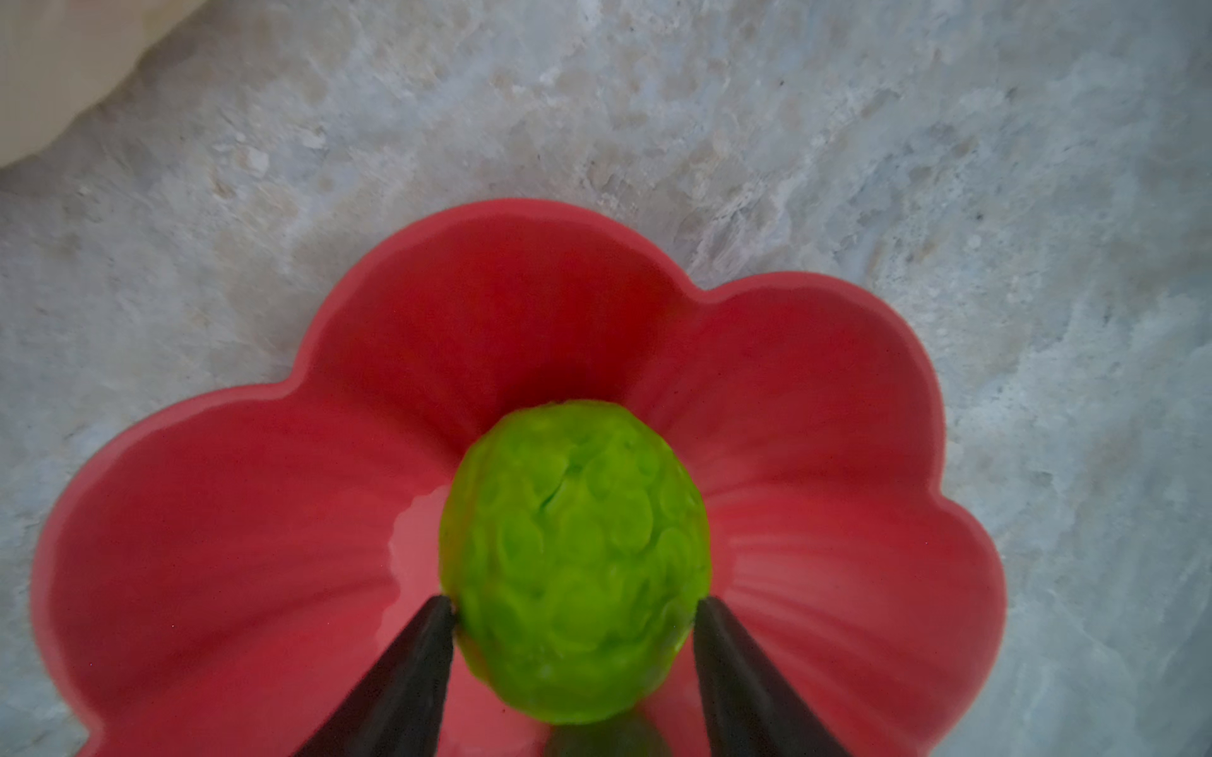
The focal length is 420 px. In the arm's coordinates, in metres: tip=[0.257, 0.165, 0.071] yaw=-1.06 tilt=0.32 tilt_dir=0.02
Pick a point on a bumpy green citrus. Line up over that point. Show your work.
Bumpy green citrus: pixel (575, 557)
Spot straight below the gripper: (583, 621)
Gap right in the image ≈ -0.003 m
Gap up in the image ≈ 0.015 m
Image right, in the arm's axes = (cos(yaw), sin(yaw)) = (cos(-1.06), sin(-1.06)) = (0.489, -0.872)
Image up, in the arm's axes = (-sin(yaw), cos(yaw)) = (0.872, 0.489)
Move = gap right × image right + gap up × image up = -0.003 × (0.489, -0.872) + 0.015 × (0.872, 0.489) = (0.012, 0.010) m
New position = tip + move = (0.257, 0.165) + (0.012, 0.010) = (0.269, 0.175) m
Distance to move = √(0.012² + 0.010²) = 0.016 m
Lined up already (within 0.02 m)? 0.016 < 0.02, so yes
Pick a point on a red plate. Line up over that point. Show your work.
Red plate: pixel (197, 525)
Spot straight below the gripper: (583, 621)
Gap right in the image ≈ -0.090 m
Gap up in the image ≈ 0.016 m
Image right, in the arm's axes = (cos(yaw), sin(yaw)) = (cos(-1.06), sin(-1.06)) = (0.489, -0.872)
Image up, in the arm's axes = (-sin(yaw), cos(yaw)) = (0.872, 0.489)
Move = gap right × image right + gap up × image up = -0.090 × (0.489, -0.872) + 0.016 × (0.872, 0.489) = (-0.030, 0.086) m
New position = tip + move = (0.257, 0.165) + (-0.030, 0.086) = (0.227, 0.251) m
Distance to move = √((-0.030)² + 0.086²) = 0.091 m
Lined up already (within 0.02 m)? 0.091 ≥ 0.02, so no
